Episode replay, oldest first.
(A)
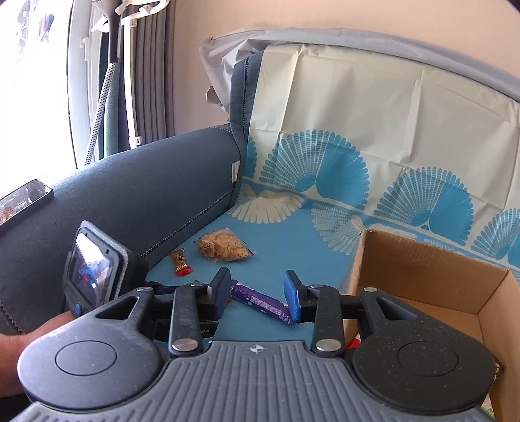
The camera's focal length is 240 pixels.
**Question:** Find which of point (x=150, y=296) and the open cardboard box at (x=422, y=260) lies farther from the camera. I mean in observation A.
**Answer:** The open cardboard box at (x=422, y=260)

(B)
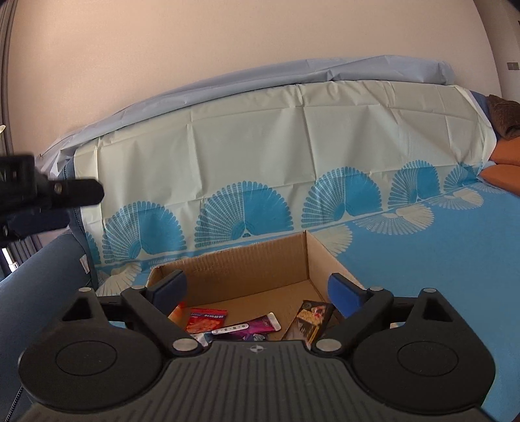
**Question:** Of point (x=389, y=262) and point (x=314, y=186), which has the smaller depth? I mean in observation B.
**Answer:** Point (x=389, y=262)

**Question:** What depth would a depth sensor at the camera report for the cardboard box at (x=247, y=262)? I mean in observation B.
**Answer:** Around 41 cm

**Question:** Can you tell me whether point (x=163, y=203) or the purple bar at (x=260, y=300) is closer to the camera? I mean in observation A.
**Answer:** The purple bar at (x=260, y=300)

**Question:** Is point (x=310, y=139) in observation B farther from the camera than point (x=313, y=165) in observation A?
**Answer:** Yes

